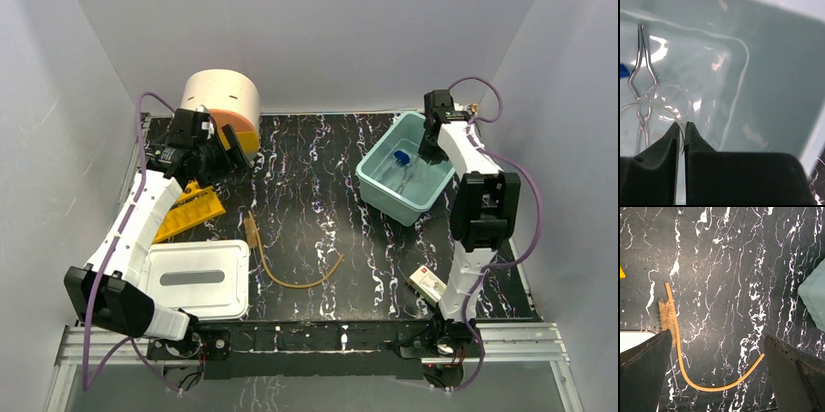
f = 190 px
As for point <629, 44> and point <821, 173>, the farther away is point <821, 173>.
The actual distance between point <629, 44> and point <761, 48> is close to 14.4 centimeters.
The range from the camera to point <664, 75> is 21.6 centimeters.
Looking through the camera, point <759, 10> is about 8.9 centimeters away.
